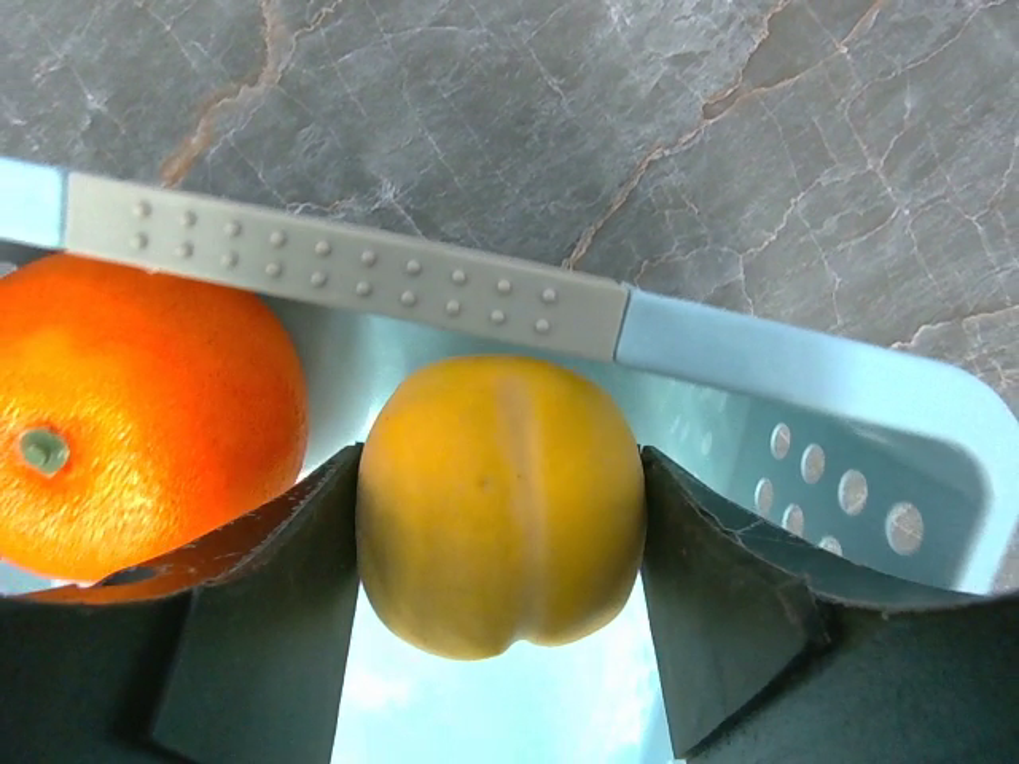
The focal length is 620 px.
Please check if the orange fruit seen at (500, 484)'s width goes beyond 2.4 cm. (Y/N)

Y.

